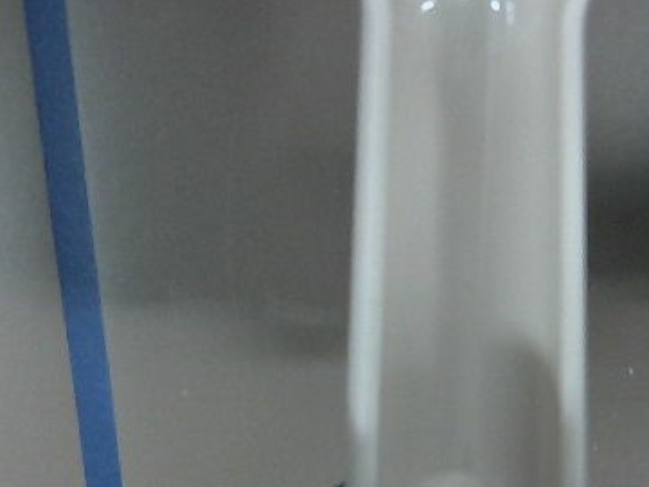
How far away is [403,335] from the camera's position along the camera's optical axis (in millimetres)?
147

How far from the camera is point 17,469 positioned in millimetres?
229

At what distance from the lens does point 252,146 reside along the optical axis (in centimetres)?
20.3

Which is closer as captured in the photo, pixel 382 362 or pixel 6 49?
pixel 382 362

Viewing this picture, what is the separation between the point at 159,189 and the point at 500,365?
9.9cm

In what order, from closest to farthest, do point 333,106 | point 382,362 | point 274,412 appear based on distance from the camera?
1. point 382,362
2. point 333,106
3. point 274,412

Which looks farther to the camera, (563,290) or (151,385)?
(151,385)

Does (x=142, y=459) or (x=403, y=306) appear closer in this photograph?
(x=403, y=306)

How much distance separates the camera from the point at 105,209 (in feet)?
0.687

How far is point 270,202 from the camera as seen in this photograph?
0.206m

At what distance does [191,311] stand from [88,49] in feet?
0.221

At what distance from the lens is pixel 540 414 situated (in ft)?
0.456

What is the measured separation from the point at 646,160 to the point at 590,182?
1.4 cm

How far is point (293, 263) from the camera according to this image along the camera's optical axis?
21.0 cm

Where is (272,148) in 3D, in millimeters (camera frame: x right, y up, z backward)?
(-12, 23, -203)

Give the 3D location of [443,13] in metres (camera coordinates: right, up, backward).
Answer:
(0.021, 0.041, -0.150)

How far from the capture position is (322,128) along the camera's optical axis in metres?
0.200

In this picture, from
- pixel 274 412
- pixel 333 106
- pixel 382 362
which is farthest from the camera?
pixel 274 412

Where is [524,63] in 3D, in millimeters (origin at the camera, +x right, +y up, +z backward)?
(36, 32, -149)

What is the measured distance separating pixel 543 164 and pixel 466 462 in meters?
0.054

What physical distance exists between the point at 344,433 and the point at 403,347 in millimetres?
82

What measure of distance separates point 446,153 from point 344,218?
5.8 cm

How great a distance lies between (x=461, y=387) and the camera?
0.485 feet
